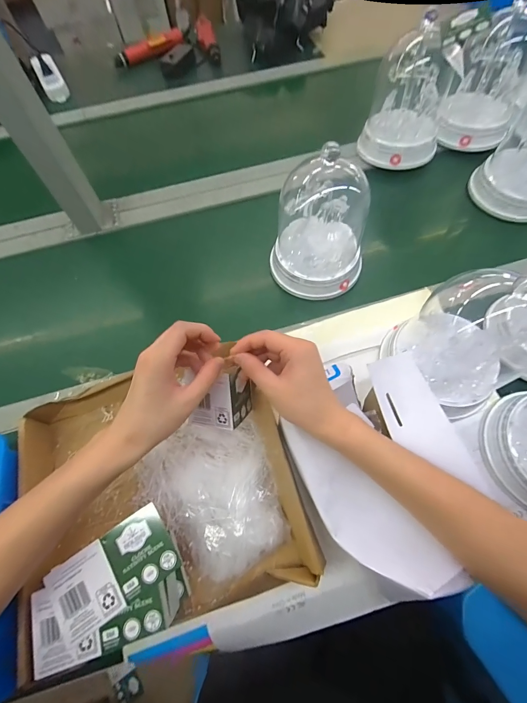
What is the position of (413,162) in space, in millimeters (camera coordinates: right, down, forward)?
(294, -369, 635)

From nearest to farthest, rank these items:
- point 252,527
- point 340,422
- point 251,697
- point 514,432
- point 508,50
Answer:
point 340,422, point 252,527, point 514,432, point 251,697, point 508,50

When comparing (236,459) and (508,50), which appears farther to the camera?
(508,50)

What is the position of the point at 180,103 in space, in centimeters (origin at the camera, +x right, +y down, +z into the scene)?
(-22.3, -66.9, 87.6)

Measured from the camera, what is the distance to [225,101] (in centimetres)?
91.2

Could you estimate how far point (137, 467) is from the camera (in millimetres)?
412

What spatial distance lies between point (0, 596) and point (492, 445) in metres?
0.537

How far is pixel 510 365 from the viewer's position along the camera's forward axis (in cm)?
41.3

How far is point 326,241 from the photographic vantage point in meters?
0.527

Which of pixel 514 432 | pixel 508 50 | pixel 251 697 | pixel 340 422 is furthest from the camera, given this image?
pixel 508 50

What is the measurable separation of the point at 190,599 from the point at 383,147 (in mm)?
781

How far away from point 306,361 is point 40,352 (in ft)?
6.818

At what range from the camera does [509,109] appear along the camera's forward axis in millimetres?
606

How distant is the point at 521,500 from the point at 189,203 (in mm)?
722

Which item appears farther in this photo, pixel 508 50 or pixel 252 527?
pixel 508 50

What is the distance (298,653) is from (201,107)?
122.2 cm

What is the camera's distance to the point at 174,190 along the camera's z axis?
65.6 centimetres

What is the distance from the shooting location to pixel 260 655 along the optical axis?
480 millimetres

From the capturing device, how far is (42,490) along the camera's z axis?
298 millimetres

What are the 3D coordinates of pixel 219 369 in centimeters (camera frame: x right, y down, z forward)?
(-4.7, 1.9, 34.4)

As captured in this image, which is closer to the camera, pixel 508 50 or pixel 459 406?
pixel 459 406

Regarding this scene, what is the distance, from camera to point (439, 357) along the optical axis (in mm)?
424

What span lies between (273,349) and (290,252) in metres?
0.249
